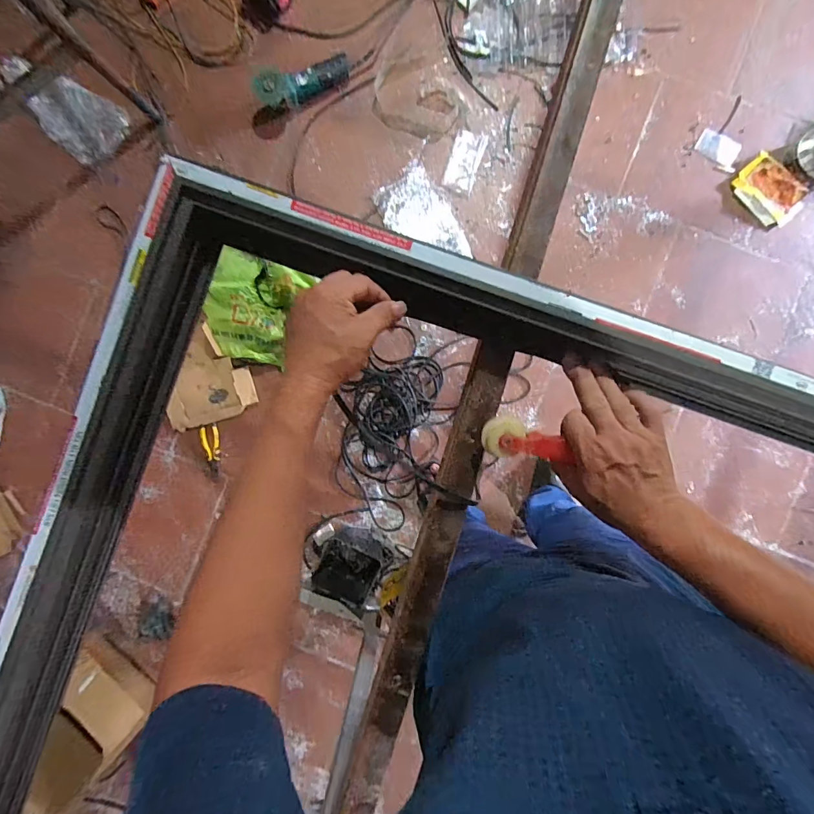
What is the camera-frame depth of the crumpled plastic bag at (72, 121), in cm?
132.2
